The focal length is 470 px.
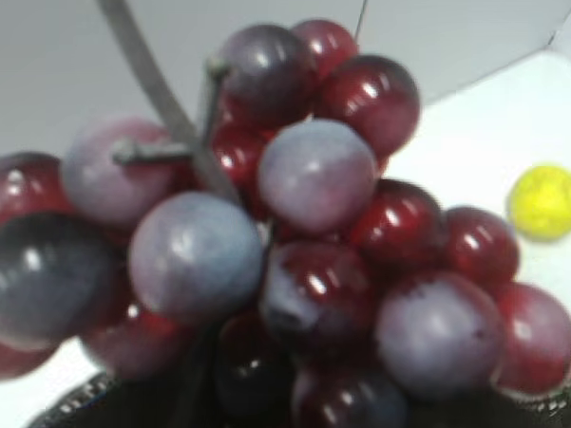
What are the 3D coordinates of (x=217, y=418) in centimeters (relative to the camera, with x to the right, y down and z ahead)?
(-1.2, 3.6, 8.4)

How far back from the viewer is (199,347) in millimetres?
89

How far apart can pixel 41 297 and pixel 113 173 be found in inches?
0.83

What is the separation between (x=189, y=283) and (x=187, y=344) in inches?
1.01

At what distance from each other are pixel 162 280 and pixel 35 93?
336 millimetres

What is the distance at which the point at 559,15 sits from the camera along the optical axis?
60.8 cm

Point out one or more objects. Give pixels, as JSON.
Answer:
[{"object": "grape", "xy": [308, 231]}]

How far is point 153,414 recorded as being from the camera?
2.69 inches

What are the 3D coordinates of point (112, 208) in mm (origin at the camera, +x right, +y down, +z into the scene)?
(-28, -1, 77)

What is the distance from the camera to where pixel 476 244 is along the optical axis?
0.092m

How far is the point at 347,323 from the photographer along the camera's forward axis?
0.242 ft

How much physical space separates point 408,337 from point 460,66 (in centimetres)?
58.4

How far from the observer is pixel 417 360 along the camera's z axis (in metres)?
0.068

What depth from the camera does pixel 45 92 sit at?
1.135 ft

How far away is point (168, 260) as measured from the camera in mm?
67

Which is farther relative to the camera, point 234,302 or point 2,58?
point 2,58

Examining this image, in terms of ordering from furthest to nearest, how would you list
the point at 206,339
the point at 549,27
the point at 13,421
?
the point at 549,27 > the point at 13,421 > the point at 206,339

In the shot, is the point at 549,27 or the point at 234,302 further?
the point at 549,27
